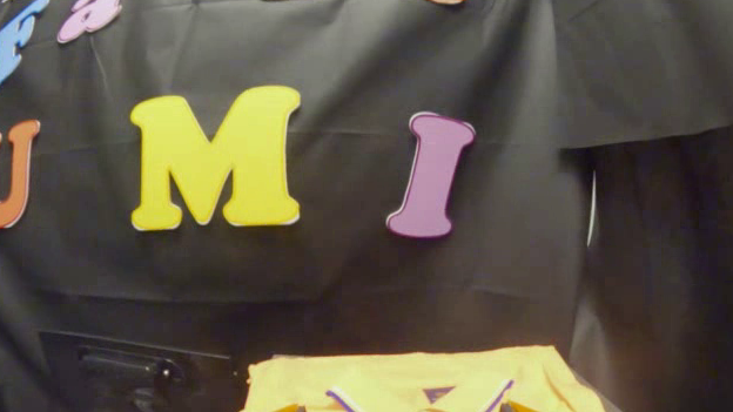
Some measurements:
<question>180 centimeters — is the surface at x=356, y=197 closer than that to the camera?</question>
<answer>Yes</answer>
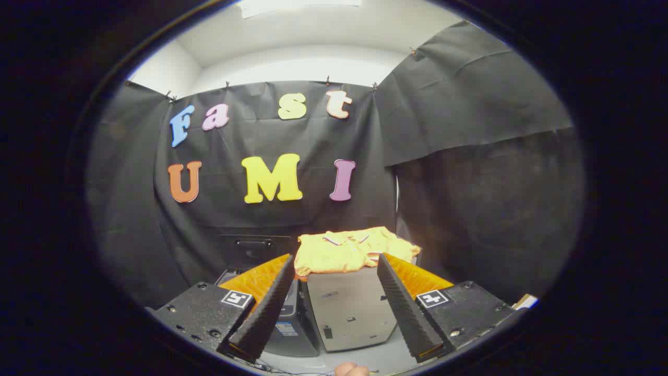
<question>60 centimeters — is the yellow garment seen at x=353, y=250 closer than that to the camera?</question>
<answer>Yes</answer>
